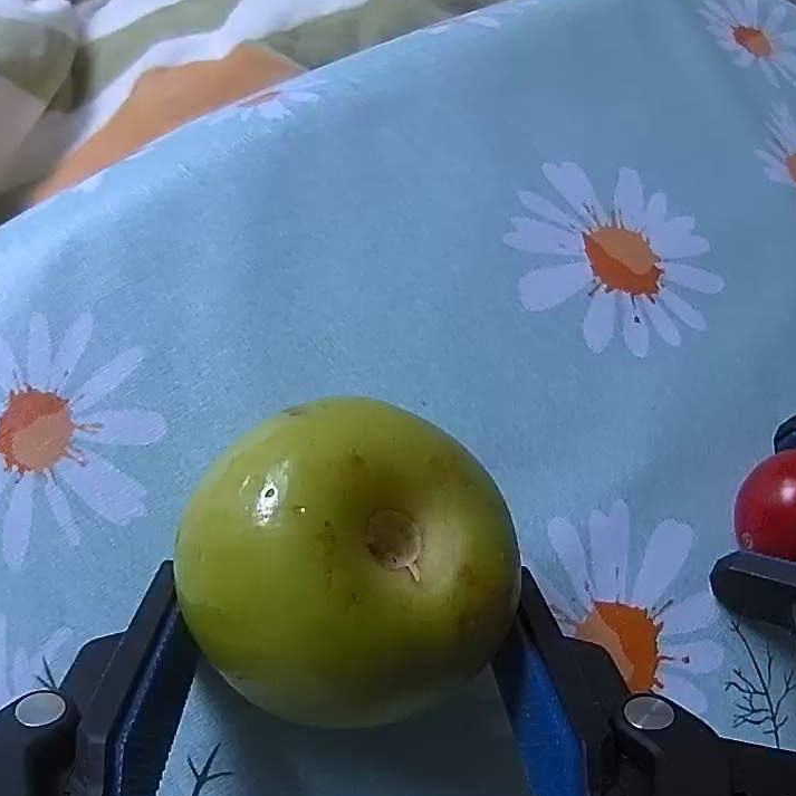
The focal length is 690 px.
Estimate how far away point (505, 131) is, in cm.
17.9
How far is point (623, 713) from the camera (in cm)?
7.5
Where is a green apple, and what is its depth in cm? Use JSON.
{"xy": [344, 559], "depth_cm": 8.5}
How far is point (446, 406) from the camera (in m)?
0.146
